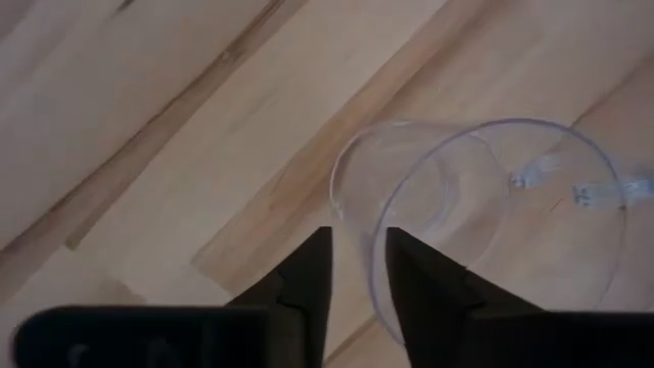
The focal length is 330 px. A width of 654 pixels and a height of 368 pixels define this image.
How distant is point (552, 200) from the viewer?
186 millimetres

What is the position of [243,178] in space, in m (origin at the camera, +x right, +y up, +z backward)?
(-0.040, 0.004, -0.154)

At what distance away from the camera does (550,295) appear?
7.96 inches

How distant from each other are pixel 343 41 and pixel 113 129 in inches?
4.20

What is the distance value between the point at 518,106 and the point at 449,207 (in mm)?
62

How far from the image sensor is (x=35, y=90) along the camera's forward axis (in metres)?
0.13

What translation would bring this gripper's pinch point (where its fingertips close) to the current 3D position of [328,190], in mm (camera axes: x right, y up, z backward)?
(-11, 18, -53)

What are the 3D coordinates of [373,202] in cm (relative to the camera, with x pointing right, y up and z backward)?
(2.2, -0.8, -16.8)

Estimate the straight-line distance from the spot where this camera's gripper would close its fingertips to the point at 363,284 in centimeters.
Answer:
7.7

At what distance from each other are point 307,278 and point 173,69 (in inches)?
4.54

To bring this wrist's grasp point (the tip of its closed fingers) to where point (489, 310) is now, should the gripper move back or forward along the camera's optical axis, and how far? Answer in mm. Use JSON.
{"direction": "back", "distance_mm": 53}

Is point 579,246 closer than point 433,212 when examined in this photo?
No

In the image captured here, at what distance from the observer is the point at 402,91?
15.7 cm

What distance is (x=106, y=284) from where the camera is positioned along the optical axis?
0.509ft

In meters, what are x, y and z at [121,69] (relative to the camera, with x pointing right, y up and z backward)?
(-0.086, 0.049, -0.135)

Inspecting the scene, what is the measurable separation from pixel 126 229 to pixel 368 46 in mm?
139

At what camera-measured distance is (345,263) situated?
0.569 ft

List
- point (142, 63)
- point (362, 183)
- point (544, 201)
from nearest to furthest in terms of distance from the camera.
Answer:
point (142, 63) → point (362, 183) → point (544, 201)

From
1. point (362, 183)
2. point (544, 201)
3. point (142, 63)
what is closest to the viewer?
point (142, 63)

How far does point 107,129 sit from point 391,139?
12.7 cm

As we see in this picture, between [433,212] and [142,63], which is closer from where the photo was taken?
[142,63]

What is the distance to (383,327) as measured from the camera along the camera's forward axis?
187 millimetres

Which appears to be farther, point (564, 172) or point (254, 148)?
point (564, 172)

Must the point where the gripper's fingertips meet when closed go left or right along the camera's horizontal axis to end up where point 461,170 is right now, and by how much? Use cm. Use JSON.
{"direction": "right", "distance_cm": 5.9}

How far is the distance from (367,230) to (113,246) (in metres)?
0.12

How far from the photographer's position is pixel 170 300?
162mm

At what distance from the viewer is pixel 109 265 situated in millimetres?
153
